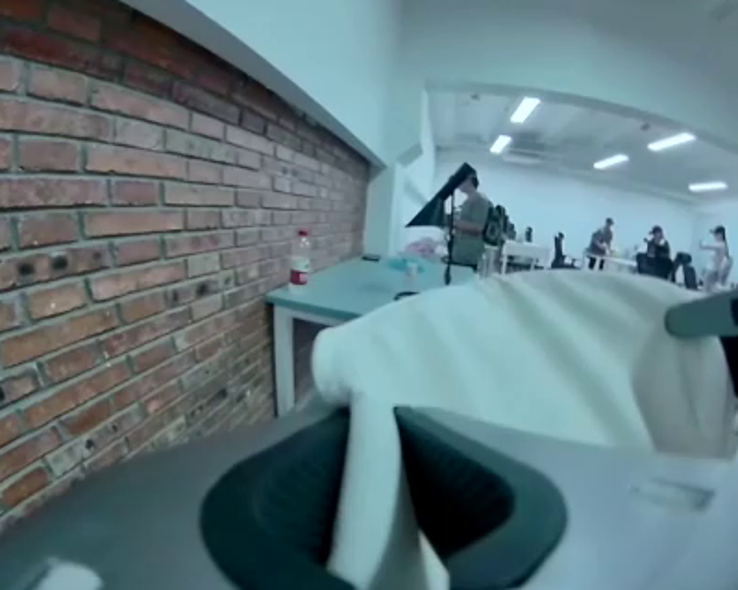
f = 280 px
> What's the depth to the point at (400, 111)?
Estimated at 175.9 centimetres.
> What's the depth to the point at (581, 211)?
Estimated at 476.5 centimetres.
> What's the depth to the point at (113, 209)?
Estimated at 38.7 centimetres.
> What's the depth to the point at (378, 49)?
Estimated at 122.1 centimetres.
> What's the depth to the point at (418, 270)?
Estimated at 152.8 centimetres.
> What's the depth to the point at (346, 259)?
Estimated at 172.4 centimetres.
